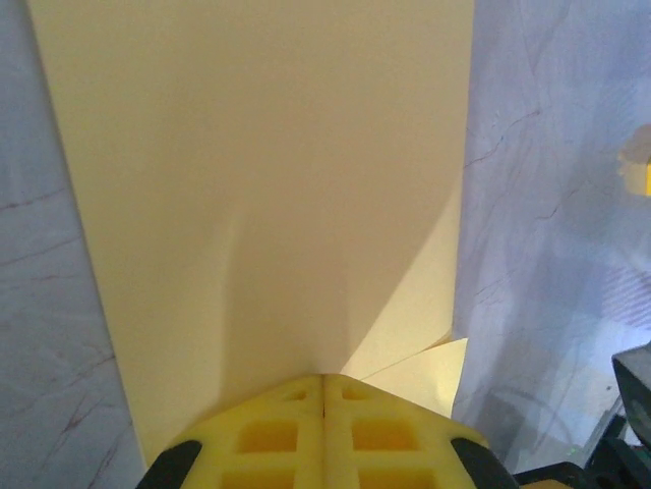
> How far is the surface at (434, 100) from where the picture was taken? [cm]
about 10.5cm
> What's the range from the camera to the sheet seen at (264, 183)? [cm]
about 7.4cm
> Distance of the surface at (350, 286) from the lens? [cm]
about 9.5cm
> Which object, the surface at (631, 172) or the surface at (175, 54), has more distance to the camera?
the surface at (631, 172)
